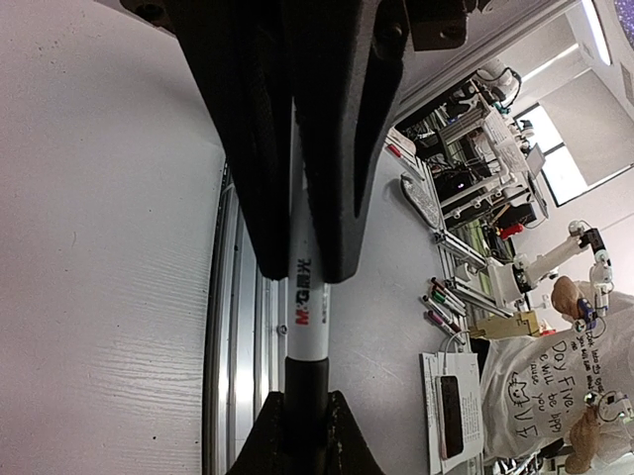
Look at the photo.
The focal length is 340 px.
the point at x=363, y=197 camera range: 3 inches
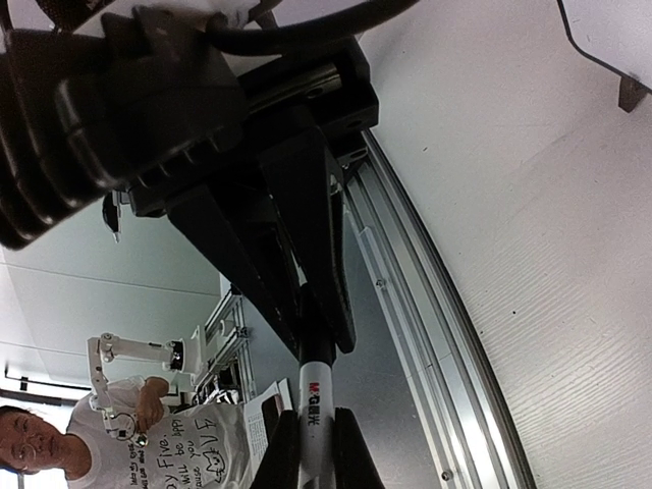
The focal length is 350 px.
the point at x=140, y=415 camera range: 33 inches
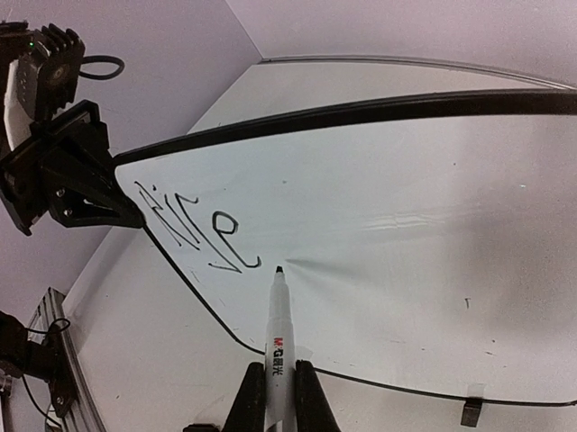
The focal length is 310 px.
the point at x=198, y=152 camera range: 5 inches
